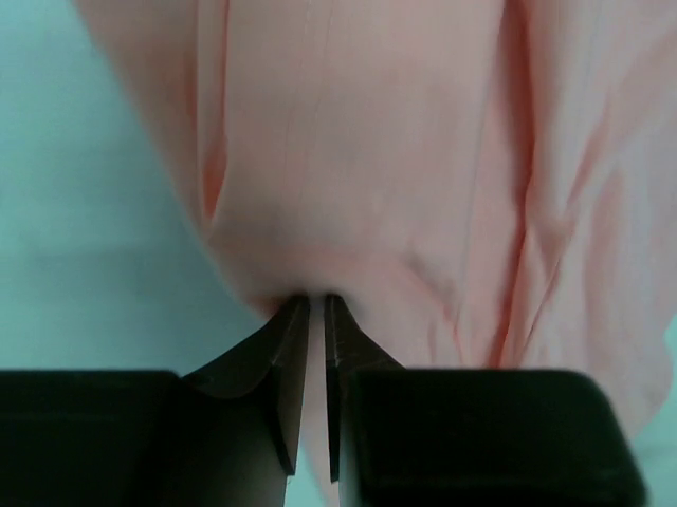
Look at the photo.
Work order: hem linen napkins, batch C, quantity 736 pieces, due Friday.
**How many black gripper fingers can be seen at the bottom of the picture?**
There are two black gripper fingers.

**Tell me the distance from the viewpoint to the spot at (359, 266). Reply in plain English.**
From the viewpoint of this photo, the spot at (359, 266) is 5.9 in away.

**distance from camera to the spot at (67, 149)? Reply in plain English.**
The z-distance from the camera to the spot at (67, 149) is 4.0 in.

**For my depth test, please say which of the spot at (153, 343) and the spot at (559, 202) is the farther object. Reply in plain English.**
Out of the spot at (153, 343) and the spot at (559, 202), the one further from the camera is the spot at (559, 202).

**Estimate the true distance between the pink cloth located at (402, 181) and the spot at (542, 222). Reply in plain English.**
The real-world distance between the pink cloth located at (402, 181) and the spot at (542, 222) is approximately 2.6 in.

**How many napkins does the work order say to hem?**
The work order says to hem 736 pieces.

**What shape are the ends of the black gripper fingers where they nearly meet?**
Narrow and tapered

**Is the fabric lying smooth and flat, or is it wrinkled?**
The fabric is wrinkled, with several creases and folds.

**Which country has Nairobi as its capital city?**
Kenya

